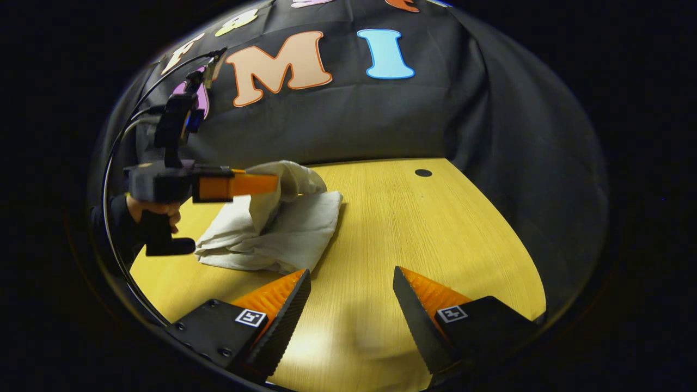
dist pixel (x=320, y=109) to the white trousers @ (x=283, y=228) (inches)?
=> 18.1
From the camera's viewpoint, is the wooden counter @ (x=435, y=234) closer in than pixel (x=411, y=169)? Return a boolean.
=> True
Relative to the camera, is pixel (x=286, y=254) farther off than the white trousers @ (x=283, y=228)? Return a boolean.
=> False
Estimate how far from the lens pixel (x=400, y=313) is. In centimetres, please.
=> 18.0
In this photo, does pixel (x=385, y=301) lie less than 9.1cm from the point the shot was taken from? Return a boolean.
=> False
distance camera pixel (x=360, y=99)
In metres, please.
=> 0.485
